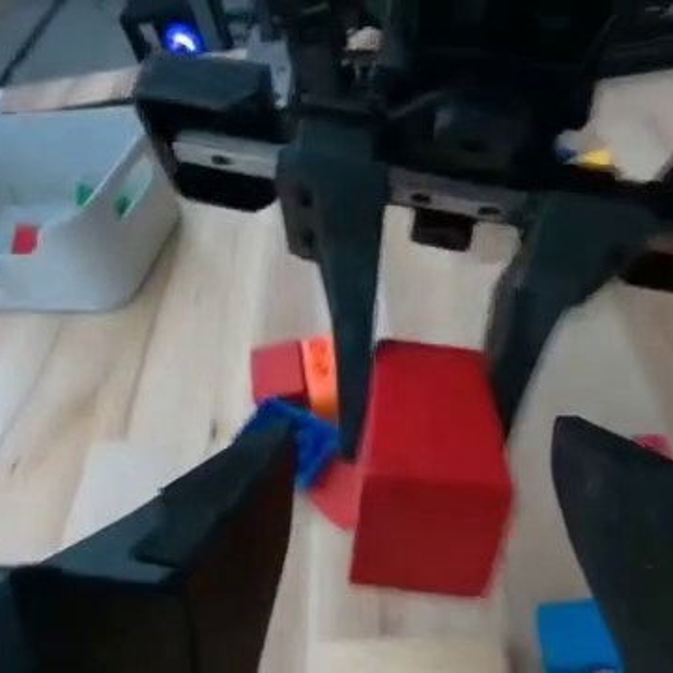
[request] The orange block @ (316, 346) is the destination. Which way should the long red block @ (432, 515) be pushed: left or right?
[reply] left
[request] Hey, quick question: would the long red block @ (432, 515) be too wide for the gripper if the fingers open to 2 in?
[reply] no
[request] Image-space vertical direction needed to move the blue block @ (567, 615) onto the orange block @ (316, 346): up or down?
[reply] up
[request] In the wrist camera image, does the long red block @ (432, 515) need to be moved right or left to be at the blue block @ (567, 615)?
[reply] right
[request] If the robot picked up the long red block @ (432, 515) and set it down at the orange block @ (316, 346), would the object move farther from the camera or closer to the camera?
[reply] farther
